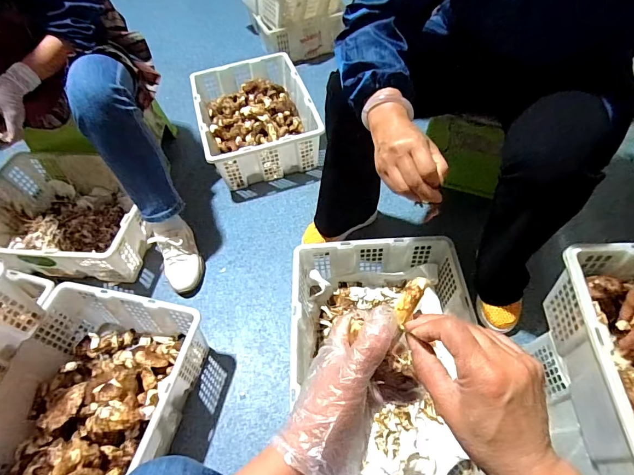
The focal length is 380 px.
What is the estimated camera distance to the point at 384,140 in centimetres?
50.8

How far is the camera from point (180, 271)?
98.4cm

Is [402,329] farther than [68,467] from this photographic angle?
No

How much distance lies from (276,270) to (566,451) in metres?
0.72

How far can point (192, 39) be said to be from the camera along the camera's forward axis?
1.86 meters

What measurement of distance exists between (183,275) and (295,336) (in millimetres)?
402

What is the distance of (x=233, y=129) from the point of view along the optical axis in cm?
125.0

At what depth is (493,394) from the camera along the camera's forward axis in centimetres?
26.1

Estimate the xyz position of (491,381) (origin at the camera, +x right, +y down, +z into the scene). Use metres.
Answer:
(0.122, 0.101, 0.262)

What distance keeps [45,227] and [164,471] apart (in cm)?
103.5

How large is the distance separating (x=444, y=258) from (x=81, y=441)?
83.2cm

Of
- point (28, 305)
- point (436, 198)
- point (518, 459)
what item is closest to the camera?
point (518, 459)

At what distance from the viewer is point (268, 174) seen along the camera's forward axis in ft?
3.92

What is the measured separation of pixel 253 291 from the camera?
0.99 m

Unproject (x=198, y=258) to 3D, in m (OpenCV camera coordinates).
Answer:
(-0.322, 0.057, 1.020)

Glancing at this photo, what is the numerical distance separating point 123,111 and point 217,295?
48.8 cm

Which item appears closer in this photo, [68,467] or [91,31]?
[68,467]

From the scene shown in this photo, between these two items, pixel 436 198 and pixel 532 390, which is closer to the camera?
pixel 532 390

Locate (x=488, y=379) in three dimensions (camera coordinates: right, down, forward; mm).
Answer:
(120, 99, 263)

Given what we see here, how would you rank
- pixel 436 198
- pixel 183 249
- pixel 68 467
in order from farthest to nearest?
1. pixel 183 249
2. pixel 68 467
3. pixel 436 198

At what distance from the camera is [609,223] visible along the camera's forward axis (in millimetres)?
1011

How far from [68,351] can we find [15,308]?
8.09 inches

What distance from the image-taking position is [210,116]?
4.218ft
